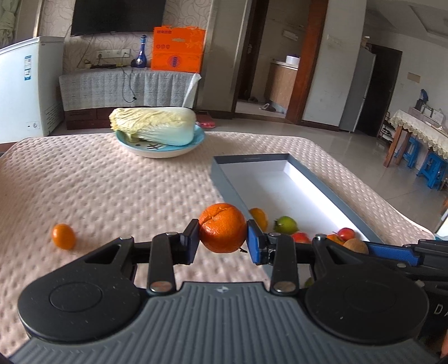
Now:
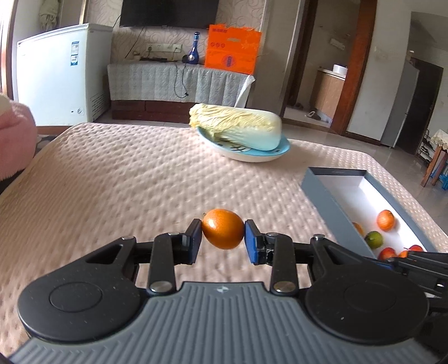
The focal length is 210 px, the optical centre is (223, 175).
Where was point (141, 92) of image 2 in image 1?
[91, 100]
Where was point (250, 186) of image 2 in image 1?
[155, 181]
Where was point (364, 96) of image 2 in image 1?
[318, 84]
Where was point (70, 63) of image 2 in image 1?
[24, 78]
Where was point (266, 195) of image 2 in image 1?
[169, 188]
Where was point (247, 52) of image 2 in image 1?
[192, 51]
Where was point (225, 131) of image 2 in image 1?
[139, 131]
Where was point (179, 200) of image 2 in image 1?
[89, 199]
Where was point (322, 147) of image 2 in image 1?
[251, 136]
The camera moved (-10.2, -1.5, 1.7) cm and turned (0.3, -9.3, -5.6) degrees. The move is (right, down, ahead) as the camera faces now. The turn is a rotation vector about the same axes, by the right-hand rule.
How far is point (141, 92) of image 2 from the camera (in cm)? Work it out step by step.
Match in image 1: (91, 100)
Lens distortion: too large to triangulate
Estimated depth: about 154.1 cm
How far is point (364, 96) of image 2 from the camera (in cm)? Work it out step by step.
Match in image 1: (318, 84)
Lens distortion: too large to triangulate
Estimated depth: about 212.7 cm
